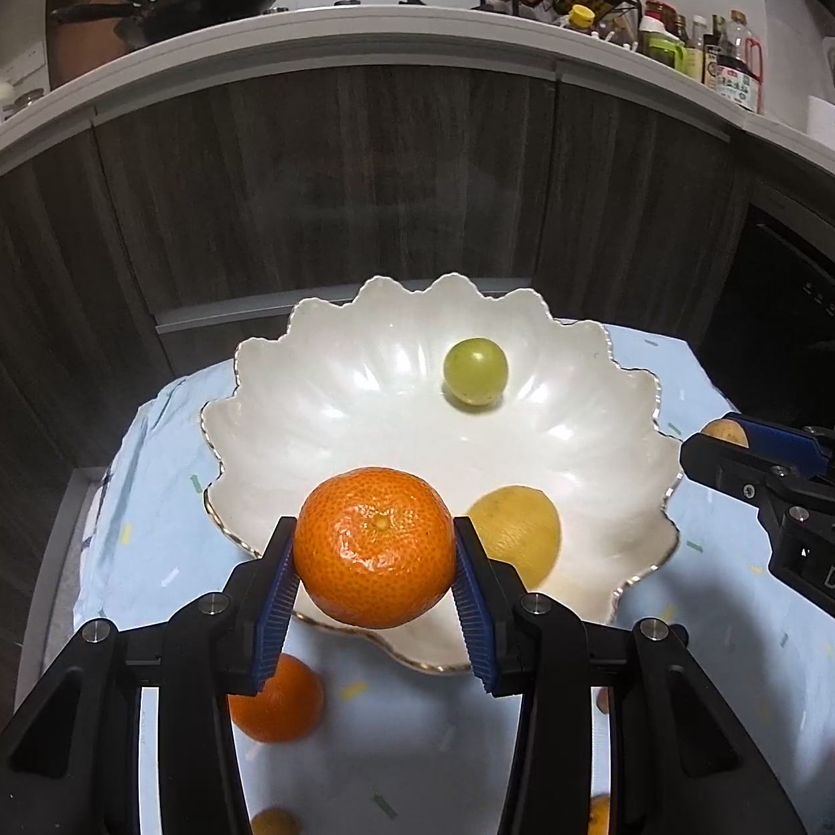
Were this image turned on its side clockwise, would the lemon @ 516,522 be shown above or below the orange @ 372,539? below
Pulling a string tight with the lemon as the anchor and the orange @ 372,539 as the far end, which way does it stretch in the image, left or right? left
